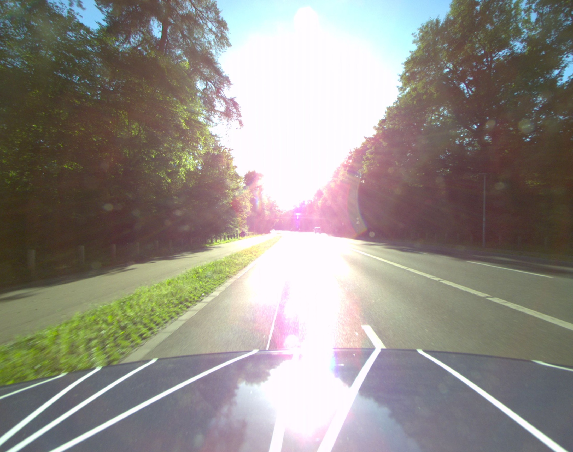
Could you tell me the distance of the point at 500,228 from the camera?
18.0 m

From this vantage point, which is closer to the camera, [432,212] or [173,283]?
[173,283]

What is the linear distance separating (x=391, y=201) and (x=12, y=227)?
45.9m

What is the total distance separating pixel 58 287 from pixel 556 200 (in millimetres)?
26053

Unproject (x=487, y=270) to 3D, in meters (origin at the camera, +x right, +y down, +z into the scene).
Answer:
(7.33, 1.60, 8.27)

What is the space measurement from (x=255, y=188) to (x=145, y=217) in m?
60.8

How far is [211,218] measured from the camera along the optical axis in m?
32.2

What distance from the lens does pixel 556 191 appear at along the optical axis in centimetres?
2003

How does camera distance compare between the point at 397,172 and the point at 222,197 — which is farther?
the point at 397,172

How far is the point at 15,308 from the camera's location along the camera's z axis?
549 centimetres

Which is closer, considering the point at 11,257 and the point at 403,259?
the point at 11,257

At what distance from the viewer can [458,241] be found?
20.1 m

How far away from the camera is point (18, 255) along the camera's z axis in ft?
27.8

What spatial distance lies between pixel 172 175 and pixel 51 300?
29.9ft

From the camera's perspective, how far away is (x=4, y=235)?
862 centimetres

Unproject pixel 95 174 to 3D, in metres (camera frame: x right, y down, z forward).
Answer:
(-8.56, -2.33, 11.19)

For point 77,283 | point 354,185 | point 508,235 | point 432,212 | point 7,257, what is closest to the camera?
point 77,283

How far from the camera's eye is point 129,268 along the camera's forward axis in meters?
10.6

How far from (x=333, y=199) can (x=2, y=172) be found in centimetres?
6048

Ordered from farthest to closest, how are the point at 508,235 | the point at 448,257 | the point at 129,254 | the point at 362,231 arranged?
the point at 362,231 > the point at 508,235 > the point at 129,254 > the point at 448,257

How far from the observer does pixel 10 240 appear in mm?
9182

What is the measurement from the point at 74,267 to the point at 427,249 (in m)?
18.8

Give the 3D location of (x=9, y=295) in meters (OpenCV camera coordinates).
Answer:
(-7.16, 1.80, 6.50)
